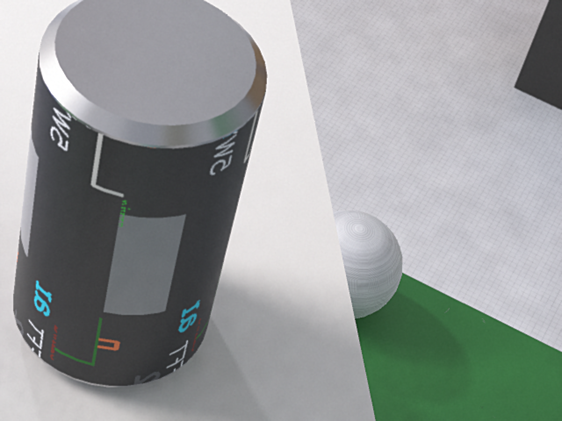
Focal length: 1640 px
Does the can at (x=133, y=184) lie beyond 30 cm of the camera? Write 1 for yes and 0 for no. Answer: 1
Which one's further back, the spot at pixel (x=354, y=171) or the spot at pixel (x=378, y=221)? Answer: the spot at pixel (x=354, y=171)
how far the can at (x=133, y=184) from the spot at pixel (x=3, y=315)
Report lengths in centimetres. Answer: 11.0 cm
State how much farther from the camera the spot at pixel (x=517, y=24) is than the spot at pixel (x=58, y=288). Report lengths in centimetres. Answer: 204.1 cm
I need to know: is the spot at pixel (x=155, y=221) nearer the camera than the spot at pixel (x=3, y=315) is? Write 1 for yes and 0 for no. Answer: 1
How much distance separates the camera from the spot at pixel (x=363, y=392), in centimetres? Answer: 55.6 cm
